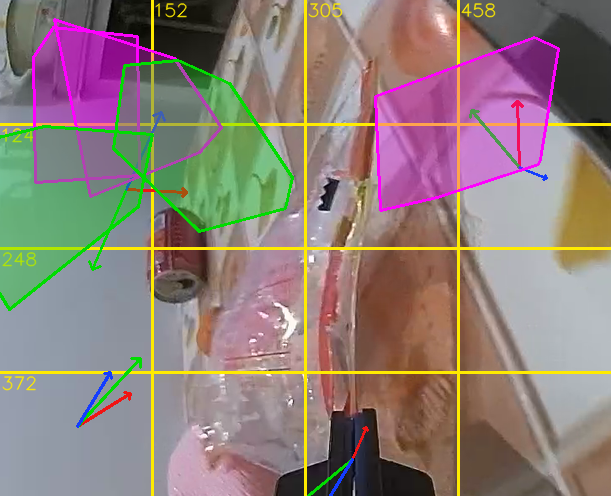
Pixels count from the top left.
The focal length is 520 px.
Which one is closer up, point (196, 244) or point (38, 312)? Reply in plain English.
It looks like point (196, 244) is nearer.
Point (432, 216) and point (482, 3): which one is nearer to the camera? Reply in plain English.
point (432, 216)
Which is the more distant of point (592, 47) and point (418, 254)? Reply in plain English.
The farther one is point (592, 47).
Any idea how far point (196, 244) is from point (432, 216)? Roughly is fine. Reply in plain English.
I get 434 millimeters.
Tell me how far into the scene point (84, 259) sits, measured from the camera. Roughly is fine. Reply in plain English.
It's about 812 millimeters away.
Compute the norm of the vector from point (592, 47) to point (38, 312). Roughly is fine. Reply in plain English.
Roughly 888 millimeters in a straight line.
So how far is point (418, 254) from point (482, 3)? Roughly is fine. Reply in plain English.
~887 millimeters
